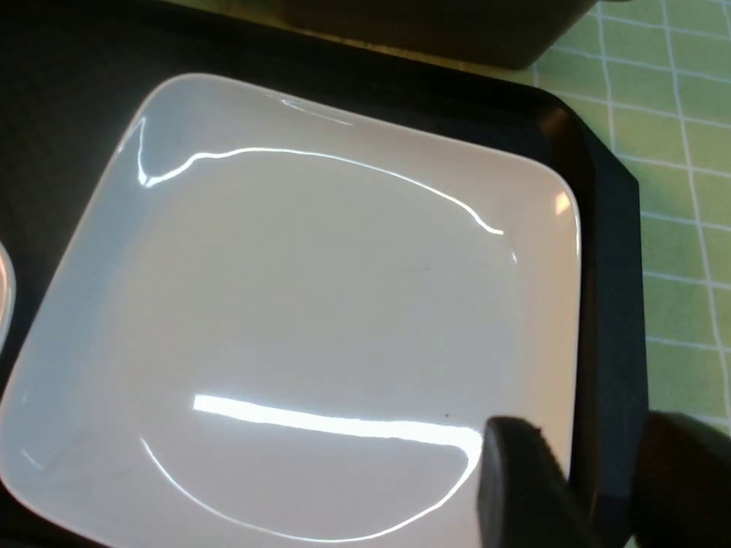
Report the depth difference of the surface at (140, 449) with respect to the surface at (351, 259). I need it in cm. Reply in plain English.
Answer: Something like -6.2 cm.
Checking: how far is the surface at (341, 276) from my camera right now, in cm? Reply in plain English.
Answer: The depth is 34.9 cm.
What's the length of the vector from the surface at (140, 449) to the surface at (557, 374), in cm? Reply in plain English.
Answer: The distance is about 19.6 cm.
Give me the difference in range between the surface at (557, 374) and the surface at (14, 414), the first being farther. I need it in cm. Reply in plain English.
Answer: Estimated 5.9 cm.
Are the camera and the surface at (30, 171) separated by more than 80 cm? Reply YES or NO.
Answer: NO
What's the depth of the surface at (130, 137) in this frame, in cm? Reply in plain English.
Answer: Maybe 35.2 cm.
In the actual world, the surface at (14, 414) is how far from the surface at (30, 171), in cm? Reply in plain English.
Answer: Roughly 13.4 cm.
